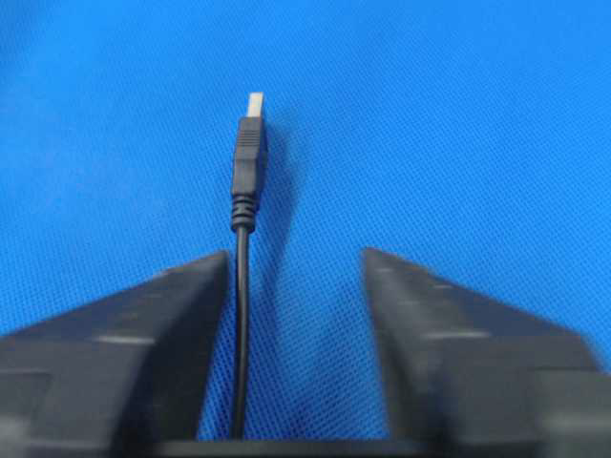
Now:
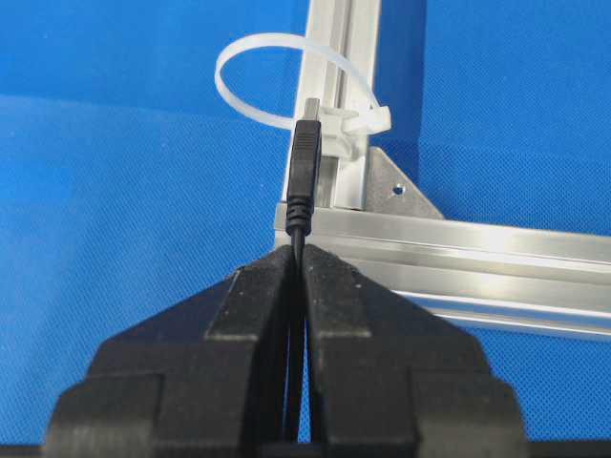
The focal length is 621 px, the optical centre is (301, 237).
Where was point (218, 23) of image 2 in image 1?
out of view
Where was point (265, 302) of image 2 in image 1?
on the gripper
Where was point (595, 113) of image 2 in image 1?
out of view
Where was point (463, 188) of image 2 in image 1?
out of view
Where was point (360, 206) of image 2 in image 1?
out of view
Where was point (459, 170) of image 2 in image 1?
out of view
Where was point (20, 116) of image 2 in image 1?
out of view
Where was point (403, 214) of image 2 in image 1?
out of view
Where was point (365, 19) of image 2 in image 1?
out of view
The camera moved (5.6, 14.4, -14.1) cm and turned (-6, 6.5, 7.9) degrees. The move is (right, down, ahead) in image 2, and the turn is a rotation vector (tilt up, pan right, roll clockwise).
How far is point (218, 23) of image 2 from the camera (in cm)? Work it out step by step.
Match in image 1: out of view, so can't triangulate
Depth by eye ~ 28.8 cm
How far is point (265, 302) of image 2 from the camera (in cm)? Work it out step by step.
Match in image 1: it moves with the camera, so can't triangulate
Depth by eye ~ 10.0 cm
